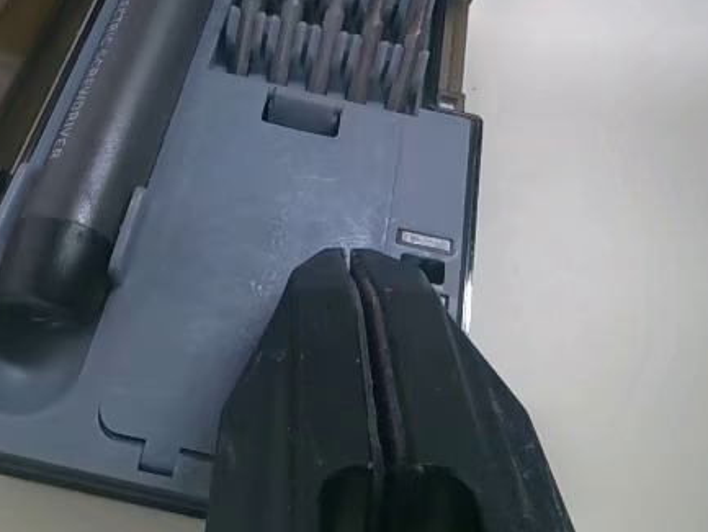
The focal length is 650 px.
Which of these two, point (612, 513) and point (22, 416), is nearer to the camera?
point (22, 416)

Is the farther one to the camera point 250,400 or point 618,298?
point 618,298

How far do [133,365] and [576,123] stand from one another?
4.27 inches

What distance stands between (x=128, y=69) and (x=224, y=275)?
3.9cm

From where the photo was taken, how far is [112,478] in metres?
0.086

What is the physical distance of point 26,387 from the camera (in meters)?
0.087

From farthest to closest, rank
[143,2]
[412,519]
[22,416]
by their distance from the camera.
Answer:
[143,2] > [22,416] > [412,519]

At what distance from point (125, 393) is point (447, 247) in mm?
58

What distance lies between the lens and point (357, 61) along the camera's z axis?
0.405 ft

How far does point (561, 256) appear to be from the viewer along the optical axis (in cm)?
13.2

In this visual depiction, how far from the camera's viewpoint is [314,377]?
0.214ft

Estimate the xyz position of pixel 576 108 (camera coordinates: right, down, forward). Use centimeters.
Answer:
(5.0, -3.6, 14.8)

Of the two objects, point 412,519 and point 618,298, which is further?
point 618,298

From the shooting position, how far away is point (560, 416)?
0.119m

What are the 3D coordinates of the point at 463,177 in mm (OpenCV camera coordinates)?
(20, -17, 121)

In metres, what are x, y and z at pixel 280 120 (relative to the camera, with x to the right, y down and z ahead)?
(-0.014, -0.028, 0.121)

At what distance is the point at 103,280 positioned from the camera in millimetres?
92

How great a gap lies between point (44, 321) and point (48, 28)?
66 mm

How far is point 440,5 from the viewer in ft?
0.453

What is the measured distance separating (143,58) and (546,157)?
86 mm

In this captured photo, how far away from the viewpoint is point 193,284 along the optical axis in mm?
98

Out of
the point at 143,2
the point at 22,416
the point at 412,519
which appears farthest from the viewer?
the point at 143,2
